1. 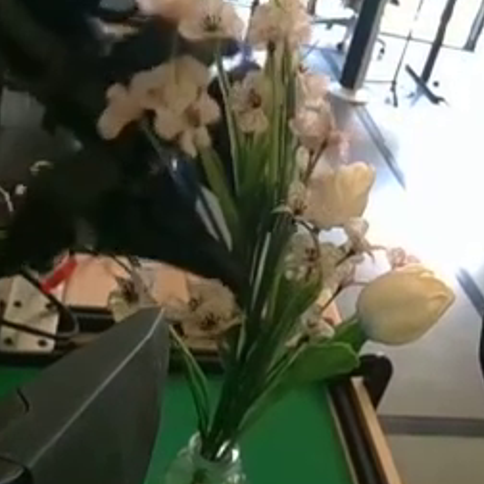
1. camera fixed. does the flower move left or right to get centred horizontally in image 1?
left
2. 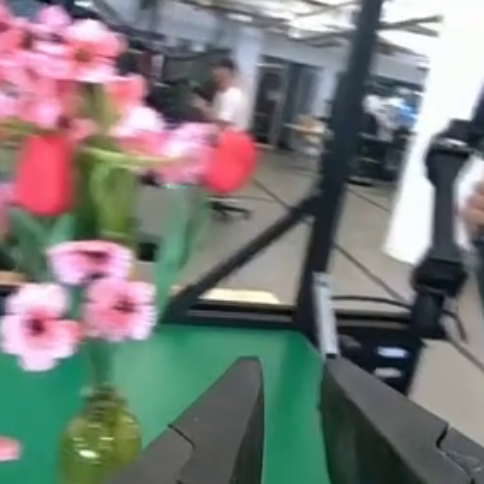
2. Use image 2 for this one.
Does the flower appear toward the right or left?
left
